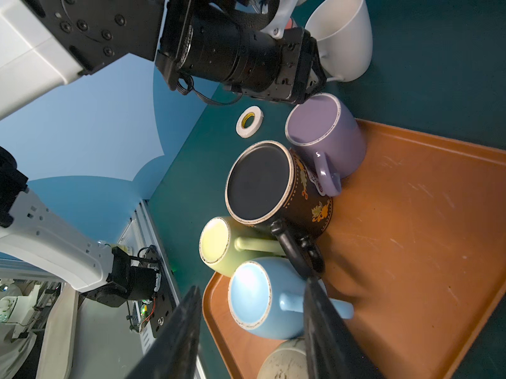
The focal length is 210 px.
- Is the black mug near (276, 199) less than 30 centimeters from the gripper's fingertips? Yes or no?
- yes
- How far must I push the gripper forward so the fingertips line up with the purple mug near (325, 136)? Answer in a sentence.
- To be level with the purple mug near (325, 136), the gripper must still advance 18.1 centimeters.
- So how far away from us is the orange tray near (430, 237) in this picture? Answer in a sentence.
- The image puts the orange tray at a depth of 22.1 centimeters.
- To get my fingers lined up with the white mug near (352, 34), which way and how far do I move sideways? Answer in a sentence.
- To line the gripper up with the white mug near (352, 34), it needs to move 14.9 centimeters to the right.
- how far ahead of the gripper tips is the white mug near (352, 34) along its axis
Answer in a sentence.
- Moving straight along its axis, the tool tip reaches the level of the white mug near (352, 34) after 27.6 centimeters.
- How much should the hand move in the plane normal to the approach direction to point right at the purple mug near (325, 136)? Answer in a sentence.
- Before approaching the purple mug near (325, 136), the arm must first move 9.7 centimeters to the right and 1.7 centimeters up.
- How far across, left or right, is the orange tray from the jaws? Answer in a sentence.
- Lining my fingers up with the orange tray takes a sideways move of 19.6 centimeters to the right.
